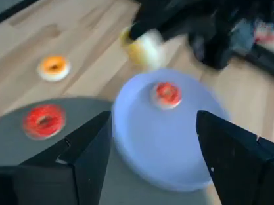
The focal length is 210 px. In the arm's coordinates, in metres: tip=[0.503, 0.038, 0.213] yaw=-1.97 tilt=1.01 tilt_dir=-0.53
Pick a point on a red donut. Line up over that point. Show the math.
Red donut: pixel (166, 93)
Going straight down, the gripper lands at: (115, 196)
Error right in the picture ≈ 0.075 m
Error up in the picture ≈ 0.157 m
Picture right, in the arm's axes = (cos(yaw), sin(yaw)) = (cos(-1.97), sin(-1.97)) = (-0.389, -0.921)
Picture up, in the arm's axes = (-sin(yaw), cos(yaw)) = (0.921, -0.389)
Move = error right * picture right + error up * picture up = 0.075 * (-0.389, -0.921) + 0.157 * (0.921, -0.389) = (0.115, -0.130) m
New position = tip + move = (0.503, 0.038) + (0.115, -0.130) = (0.618, -0.092) m
Distance to move = sqrt(0.115^2 + (-0.130)^2) = 0.174 m
Lined up already (within 0.02 m)? 0.174 >= 0.02, so no
